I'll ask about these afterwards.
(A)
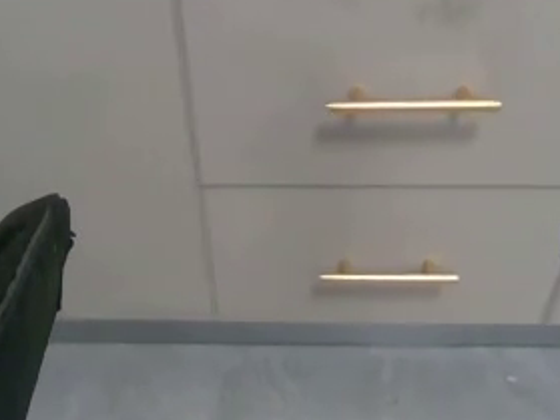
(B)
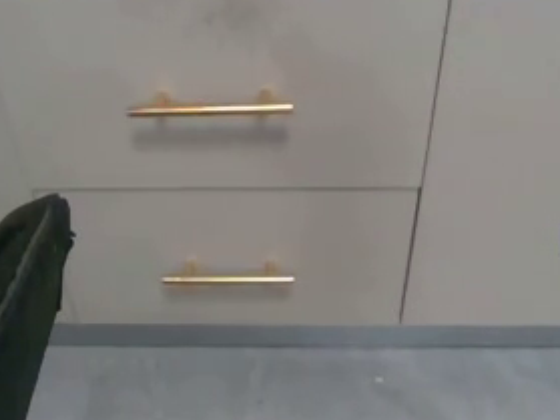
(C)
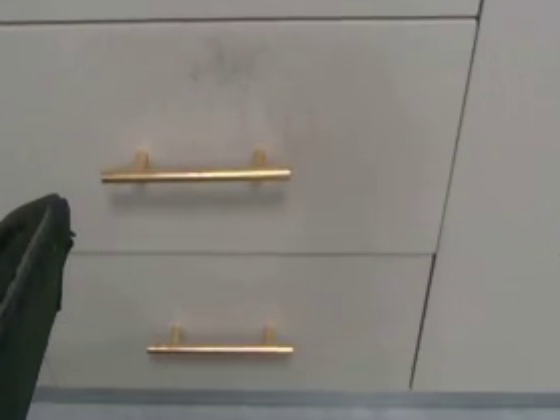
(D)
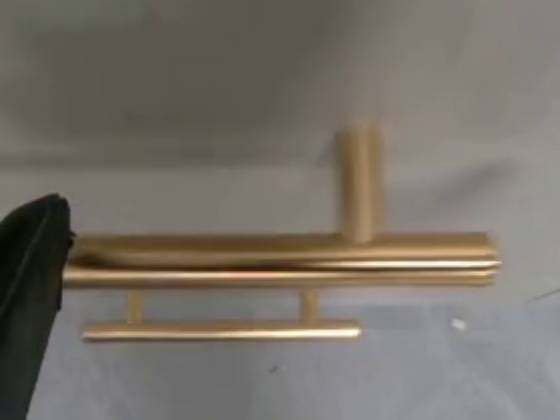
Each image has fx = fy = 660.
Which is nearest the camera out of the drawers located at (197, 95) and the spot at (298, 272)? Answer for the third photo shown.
The drawers located at (197, 95).
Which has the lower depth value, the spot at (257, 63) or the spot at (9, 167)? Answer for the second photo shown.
The spot at (257, 63).
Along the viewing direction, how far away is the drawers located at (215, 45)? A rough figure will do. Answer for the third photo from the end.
57 cm.
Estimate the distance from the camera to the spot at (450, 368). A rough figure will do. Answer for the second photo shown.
80 cm.
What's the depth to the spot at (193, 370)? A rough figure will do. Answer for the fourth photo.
50 cm.
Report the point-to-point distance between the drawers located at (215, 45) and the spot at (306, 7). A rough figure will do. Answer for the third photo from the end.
8 cm.
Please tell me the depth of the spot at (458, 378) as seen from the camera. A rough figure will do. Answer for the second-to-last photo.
75 cm.
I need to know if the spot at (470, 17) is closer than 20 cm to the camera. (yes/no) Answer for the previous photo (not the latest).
No.
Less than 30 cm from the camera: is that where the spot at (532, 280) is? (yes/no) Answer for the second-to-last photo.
No.
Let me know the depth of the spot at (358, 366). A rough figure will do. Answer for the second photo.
80 cm.
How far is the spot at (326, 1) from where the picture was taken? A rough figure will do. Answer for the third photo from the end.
54 cm.
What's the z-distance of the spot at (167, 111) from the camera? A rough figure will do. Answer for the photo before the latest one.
50 cm.
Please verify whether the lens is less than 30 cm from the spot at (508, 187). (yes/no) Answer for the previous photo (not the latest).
No.
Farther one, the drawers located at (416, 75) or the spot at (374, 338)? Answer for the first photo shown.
The spot at (374, 338).
